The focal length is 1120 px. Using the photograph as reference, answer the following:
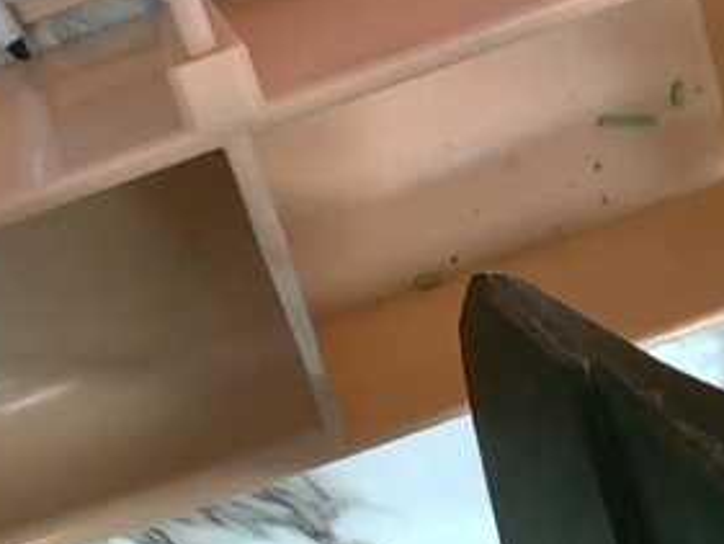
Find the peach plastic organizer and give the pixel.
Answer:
[542, 19]

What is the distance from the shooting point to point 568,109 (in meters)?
0.19

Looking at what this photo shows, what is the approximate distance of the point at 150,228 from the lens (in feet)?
0.61

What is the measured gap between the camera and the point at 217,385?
19.2 cm

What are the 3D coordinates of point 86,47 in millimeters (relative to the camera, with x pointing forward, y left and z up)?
(170, 44, 35)

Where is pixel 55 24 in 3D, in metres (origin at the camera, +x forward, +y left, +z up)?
(0.173, 0.050, 0.040)

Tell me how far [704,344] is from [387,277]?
0.06 metres

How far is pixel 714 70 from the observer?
0.20m

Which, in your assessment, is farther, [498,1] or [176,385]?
[176,385]

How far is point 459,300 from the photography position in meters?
0.20

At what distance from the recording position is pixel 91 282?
0.19 meters

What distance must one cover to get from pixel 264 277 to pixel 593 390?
9.0 centimetres

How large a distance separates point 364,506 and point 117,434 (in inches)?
2.04

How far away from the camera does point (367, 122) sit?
0.616 feet

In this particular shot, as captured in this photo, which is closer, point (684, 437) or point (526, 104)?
point (684, 437)

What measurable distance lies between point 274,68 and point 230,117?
0.043 feet

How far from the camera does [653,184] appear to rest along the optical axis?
201 millimetres
